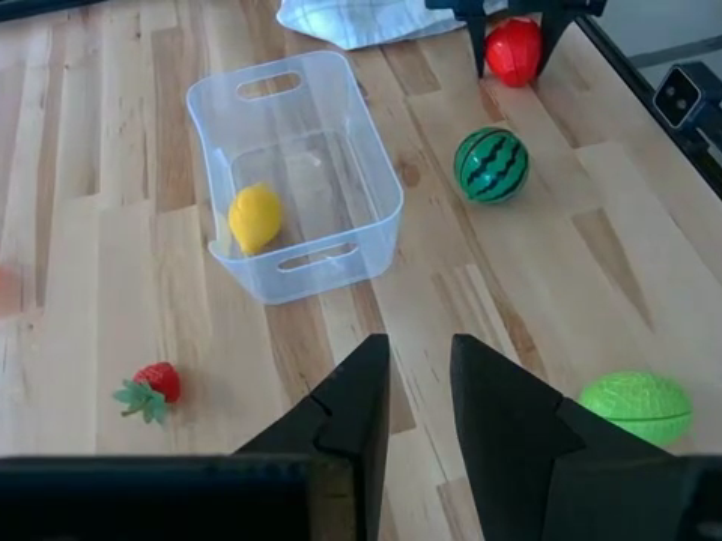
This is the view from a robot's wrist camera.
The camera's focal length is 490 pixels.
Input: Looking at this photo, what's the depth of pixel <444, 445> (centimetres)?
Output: 33.0 centimetres
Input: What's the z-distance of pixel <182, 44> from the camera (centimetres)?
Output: 58.5 centimetres
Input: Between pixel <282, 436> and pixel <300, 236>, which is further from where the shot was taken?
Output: Pixel <300, 236>
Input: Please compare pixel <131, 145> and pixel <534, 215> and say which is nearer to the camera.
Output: Pixel <534, 215>
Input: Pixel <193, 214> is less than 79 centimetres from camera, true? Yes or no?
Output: Yes
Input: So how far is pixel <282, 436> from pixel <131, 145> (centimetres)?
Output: 51.7 centimetres
